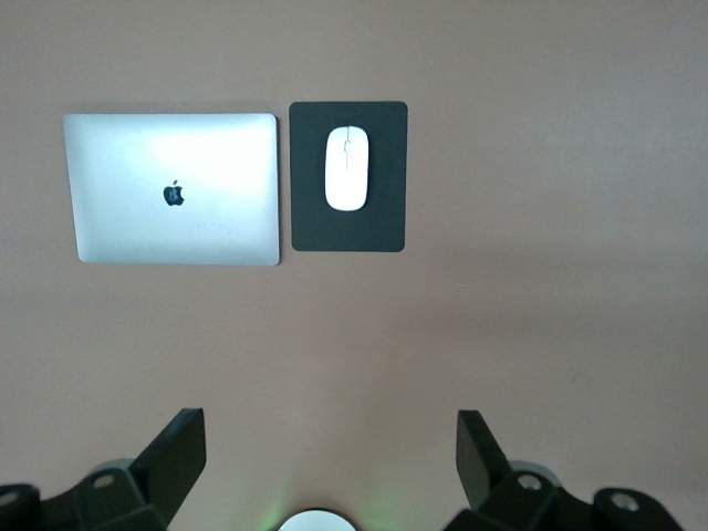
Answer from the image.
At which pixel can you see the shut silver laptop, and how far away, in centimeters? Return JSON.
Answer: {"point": [172, 188], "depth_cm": 61.1}
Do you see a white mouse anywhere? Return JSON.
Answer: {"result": true}
